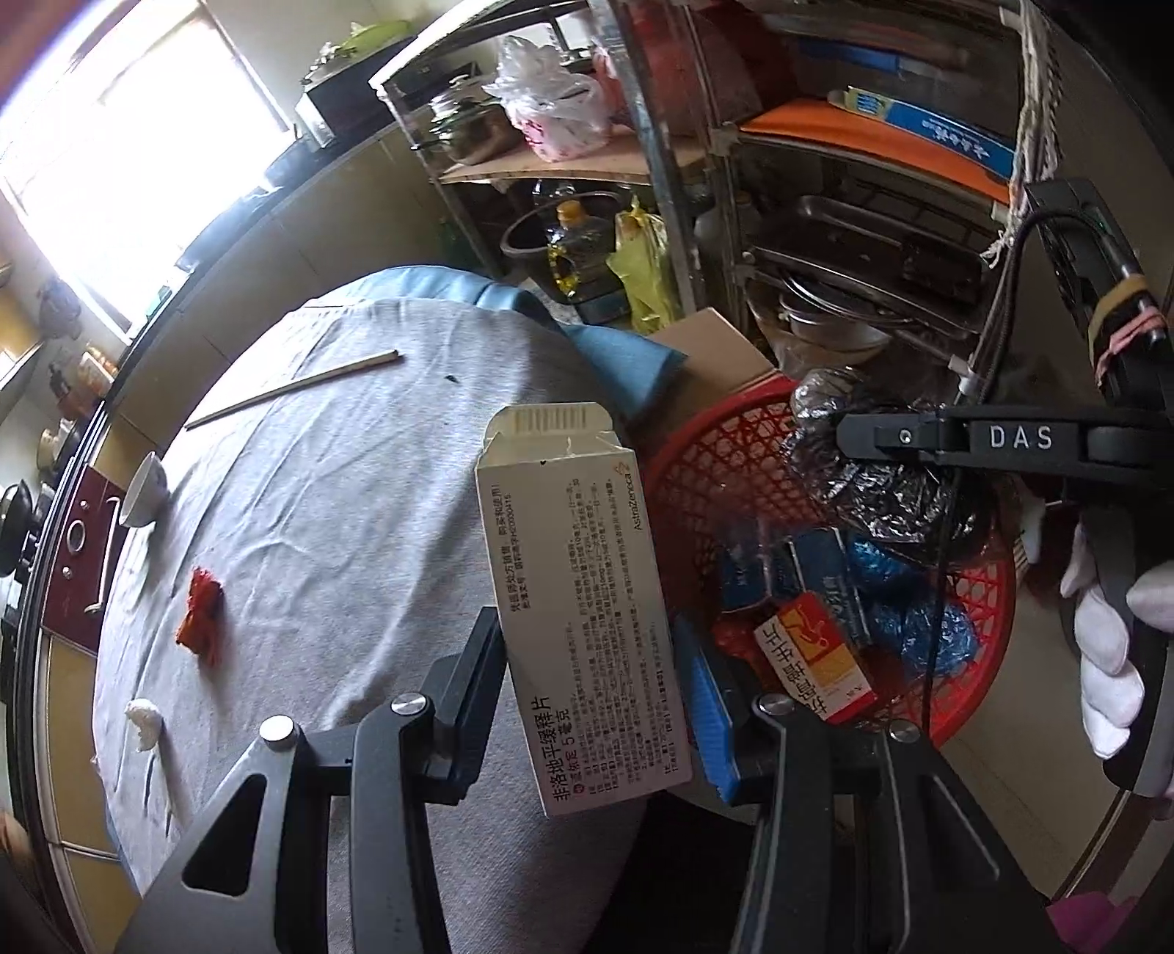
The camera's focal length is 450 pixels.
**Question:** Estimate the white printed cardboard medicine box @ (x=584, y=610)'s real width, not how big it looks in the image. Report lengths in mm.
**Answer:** 44

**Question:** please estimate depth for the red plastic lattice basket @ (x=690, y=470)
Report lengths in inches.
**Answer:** 11.3

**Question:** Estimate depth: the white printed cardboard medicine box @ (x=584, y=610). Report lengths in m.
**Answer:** 0.114

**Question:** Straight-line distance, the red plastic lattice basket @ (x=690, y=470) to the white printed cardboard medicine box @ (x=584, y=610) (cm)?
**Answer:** 19.2

